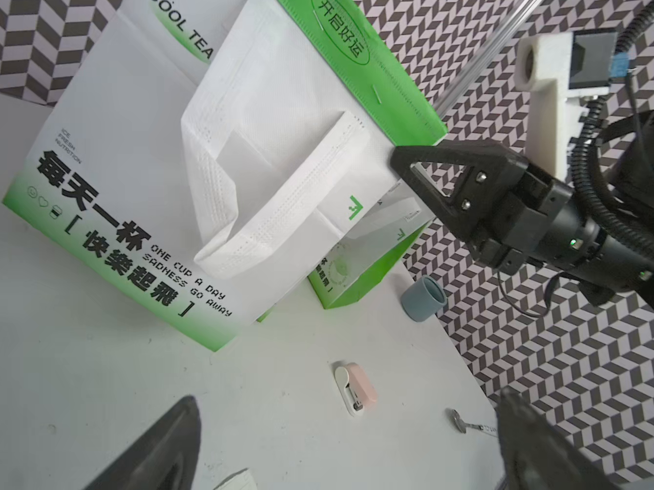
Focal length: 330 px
the white non-woven strap handle located at x=282, y=200 observed depth: 8in
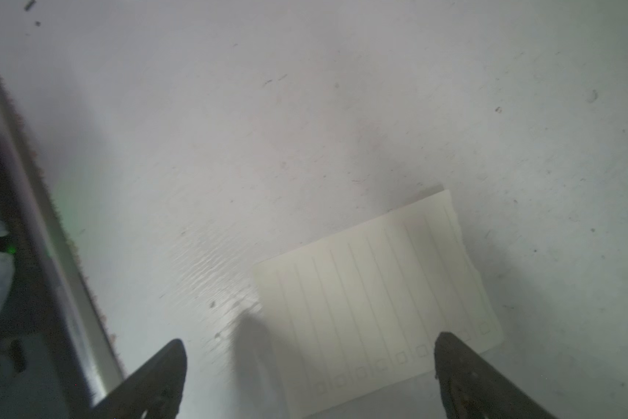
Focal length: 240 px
the loose receipt located at x=374, y=291 observed depth: 5in
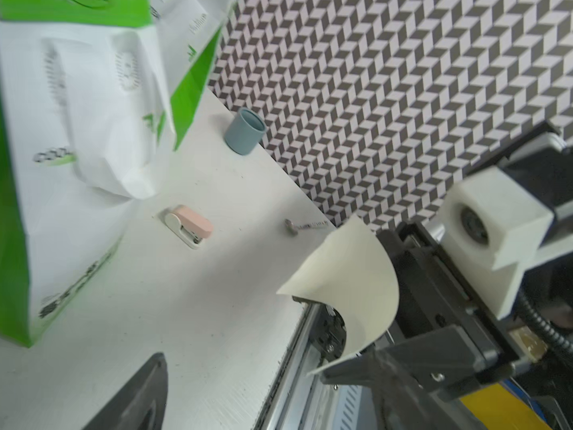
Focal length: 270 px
the pink stapler located at x=187, y=226 observed depth: 16in
